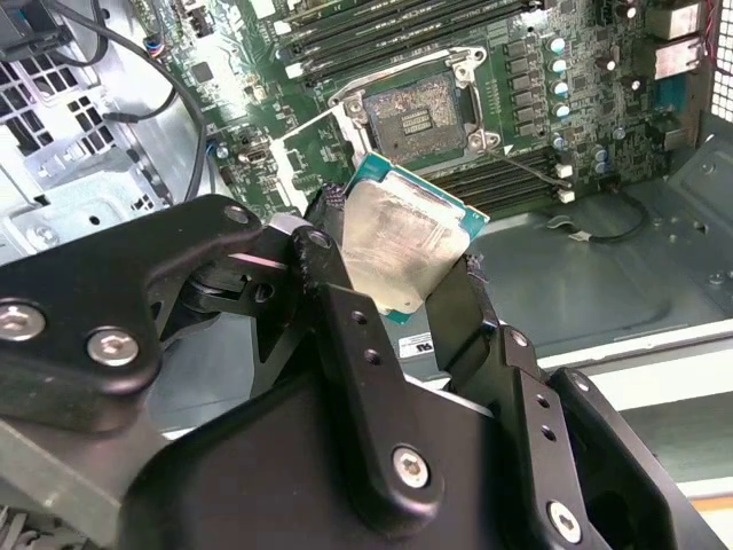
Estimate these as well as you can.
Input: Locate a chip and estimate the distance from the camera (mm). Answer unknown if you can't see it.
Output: x=404, y=241, 145 mm
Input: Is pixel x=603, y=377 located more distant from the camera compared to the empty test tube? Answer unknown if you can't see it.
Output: unknown
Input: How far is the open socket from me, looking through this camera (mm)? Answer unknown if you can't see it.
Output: 295 mm
